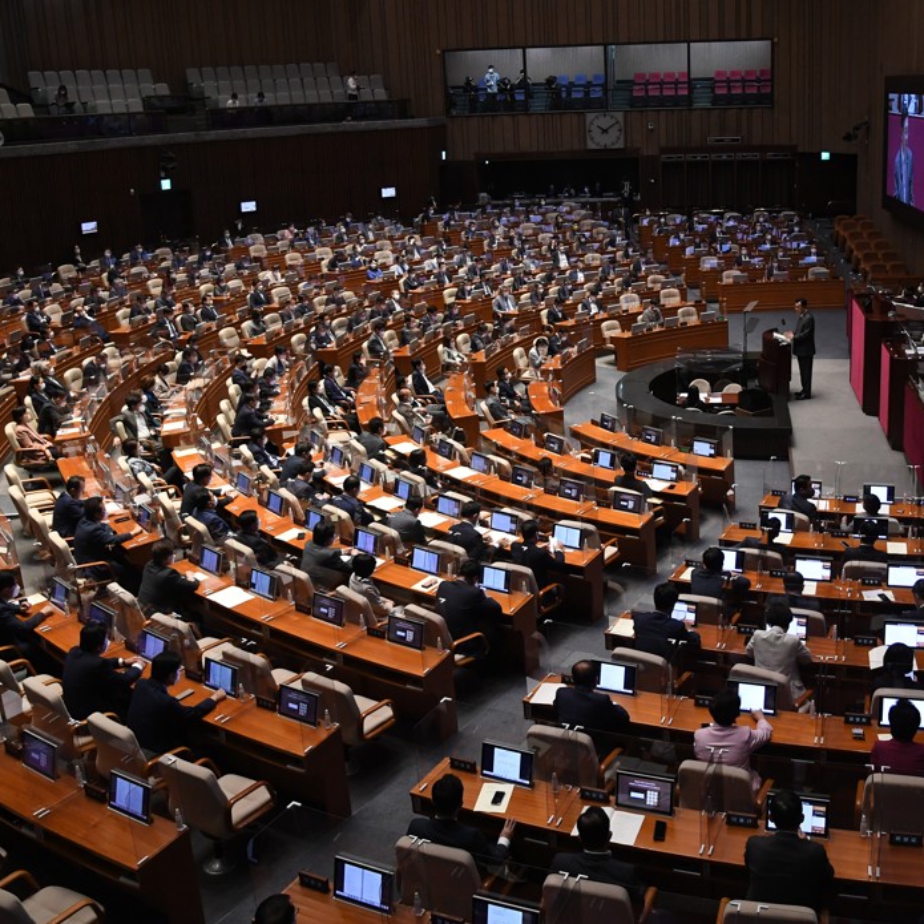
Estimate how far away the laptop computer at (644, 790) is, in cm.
683.6
